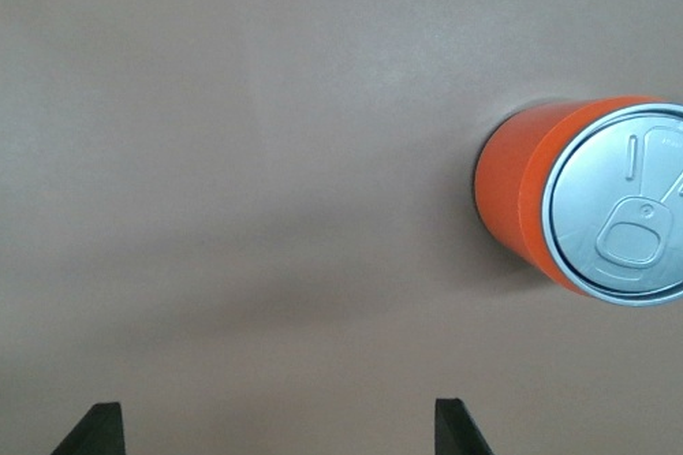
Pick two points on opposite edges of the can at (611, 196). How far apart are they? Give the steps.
Real span ≈ 16.7 cm
Opposite edges: (611, 99), (611, 301)
Span in the image = 301 − 99 = 202 px
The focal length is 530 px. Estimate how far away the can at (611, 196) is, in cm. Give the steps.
Depth = focal length × real span ÷ span in the image = 530 × 16.7 ÷ 202 = 43.8 cm
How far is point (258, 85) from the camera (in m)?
0.625
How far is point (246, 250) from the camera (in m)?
0.661
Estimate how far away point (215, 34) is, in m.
0.618
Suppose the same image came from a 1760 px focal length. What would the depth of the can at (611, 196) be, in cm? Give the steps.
Depth = focal length × real span ÷ span in the image = 1760 × 16.7 ÷ 202 = 145.5 cm
